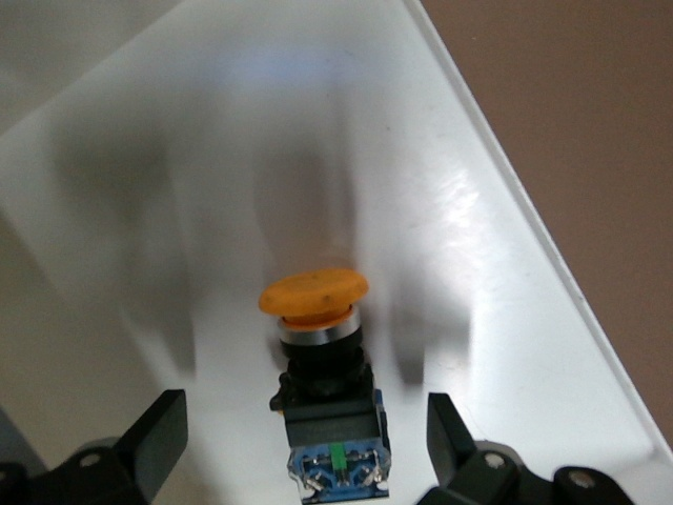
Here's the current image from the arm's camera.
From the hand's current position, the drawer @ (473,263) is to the right.
